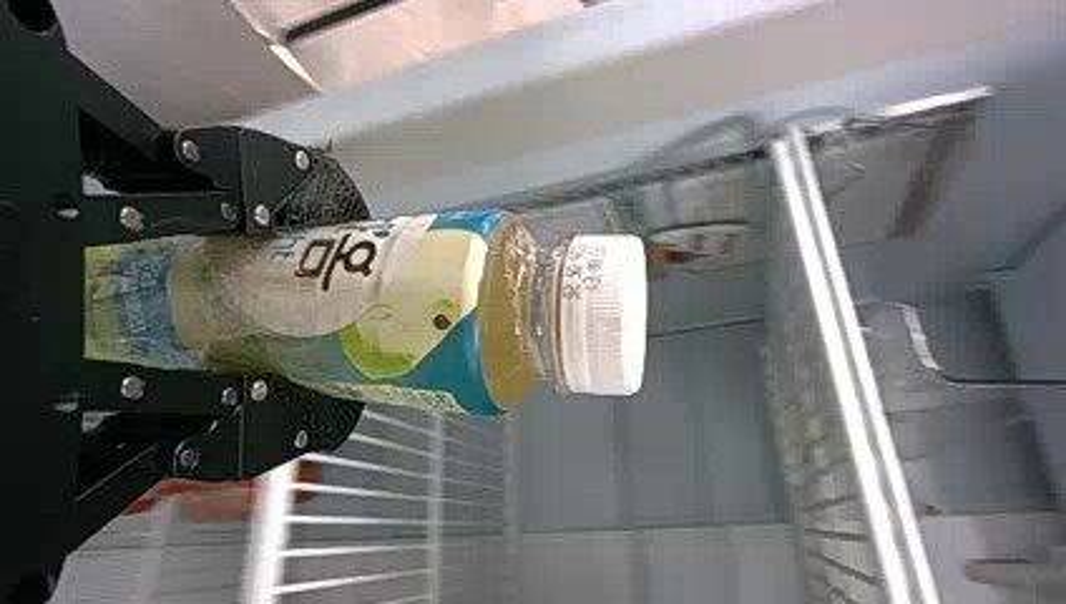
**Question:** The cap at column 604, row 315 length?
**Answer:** 3.9cm

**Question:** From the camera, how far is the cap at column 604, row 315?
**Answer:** 12.7cm

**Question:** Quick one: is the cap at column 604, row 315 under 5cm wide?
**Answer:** Yep

